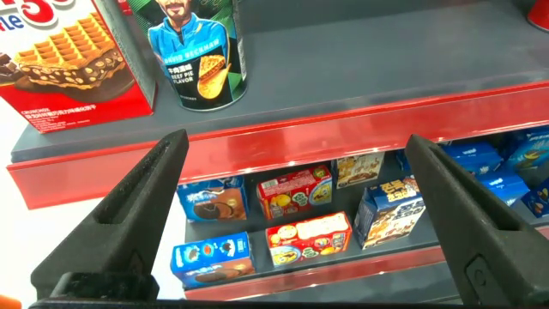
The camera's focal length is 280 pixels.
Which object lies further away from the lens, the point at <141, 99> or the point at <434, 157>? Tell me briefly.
The point at <141, 99>, I'd say.
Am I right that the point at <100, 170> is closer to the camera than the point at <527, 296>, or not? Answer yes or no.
No
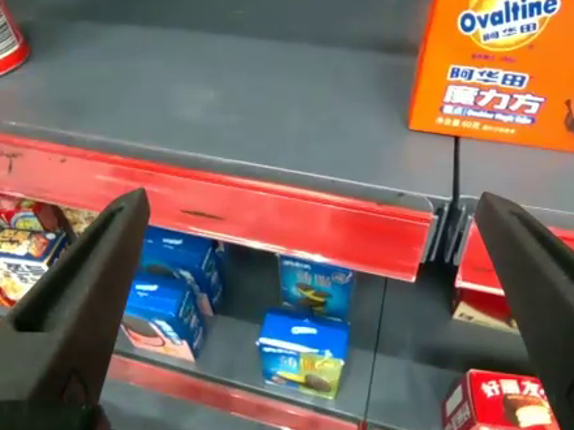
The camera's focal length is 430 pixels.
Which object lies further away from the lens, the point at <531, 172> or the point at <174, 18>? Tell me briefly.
The point at <174, 18>, I'd say.
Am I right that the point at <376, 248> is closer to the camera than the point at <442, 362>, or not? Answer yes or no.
Yes
